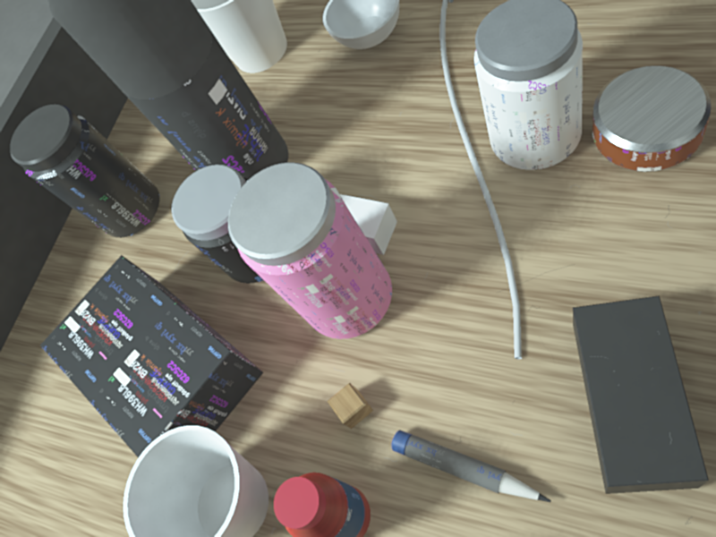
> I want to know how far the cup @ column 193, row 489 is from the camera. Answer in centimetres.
49.3 cm
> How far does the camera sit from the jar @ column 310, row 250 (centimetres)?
39.9 cm
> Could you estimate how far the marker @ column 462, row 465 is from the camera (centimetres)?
43.6 cm
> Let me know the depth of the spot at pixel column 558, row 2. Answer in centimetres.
44.8 cm
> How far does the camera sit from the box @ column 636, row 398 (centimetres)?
40.1 cm
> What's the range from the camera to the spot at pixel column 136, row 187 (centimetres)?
61.5 cm
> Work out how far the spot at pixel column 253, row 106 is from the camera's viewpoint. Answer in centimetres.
56.3 cm
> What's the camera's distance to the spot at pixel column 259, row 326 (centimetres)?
55.4 cm
